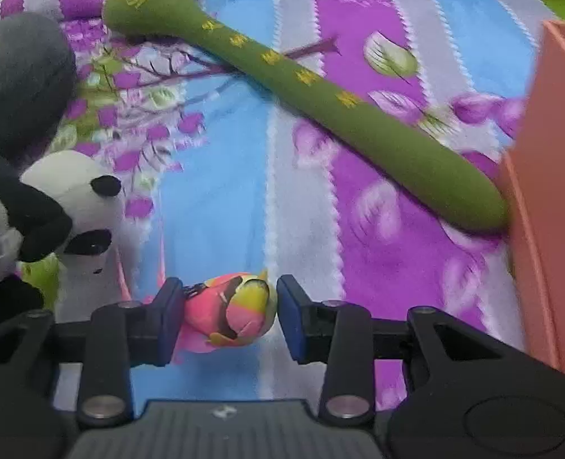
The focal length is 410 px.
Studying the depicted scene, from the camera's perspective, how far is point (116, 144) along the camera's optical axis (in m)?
0.299

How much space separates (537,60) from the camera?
0.532ft

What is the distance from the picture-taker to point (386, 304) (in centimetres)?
21.7

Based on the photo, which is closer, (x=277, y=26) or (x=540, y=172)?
(x=540, y=172)

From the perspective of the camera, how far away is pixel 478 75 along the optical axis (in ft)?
0.964

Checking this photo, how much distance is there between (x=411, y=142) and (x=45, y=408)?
234mm

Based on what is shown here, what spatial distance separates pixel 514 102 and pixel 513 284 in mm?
141

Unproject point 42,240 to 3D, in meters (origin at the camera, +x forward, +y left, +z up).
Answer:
(0.163, 0.105, -0.007)

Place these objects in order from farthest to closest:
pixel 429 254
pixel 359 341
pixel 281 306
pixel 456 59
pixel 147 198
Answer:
1. pixel 456 59
2. pixel 147 198
3. pixel 429 254
4. pixel 281 306
5. pixel 359 341

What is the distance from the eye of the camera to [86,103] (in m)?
0.321

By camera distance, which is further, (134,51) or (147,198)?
(134,51)

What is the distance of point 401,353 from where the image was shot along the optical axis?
0.306 feet

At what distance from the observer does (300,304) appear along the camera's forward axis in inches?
4.24

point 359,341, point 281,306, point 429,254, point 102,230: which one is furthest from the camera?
point 429,254

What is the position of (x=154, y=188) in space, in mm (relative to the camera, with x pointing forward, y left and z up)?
(272, 86, 28)

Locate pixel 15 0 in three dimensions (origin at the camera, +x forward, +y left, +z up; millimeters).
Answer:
(414, 356, 307)

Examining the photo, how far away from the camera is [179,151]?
28.9 cm

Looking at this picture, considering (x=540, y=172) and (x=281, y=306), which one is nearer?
(x=281, y=306)

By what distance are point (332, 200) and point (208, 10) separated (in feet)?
0.851

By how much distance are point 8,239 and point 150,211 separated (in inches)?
4.51

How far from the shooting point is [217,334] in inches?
5.19

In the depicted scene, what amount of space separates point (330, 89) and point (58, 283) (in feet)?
0.734

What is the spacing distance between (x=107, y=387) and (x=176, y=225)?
198 millimetres
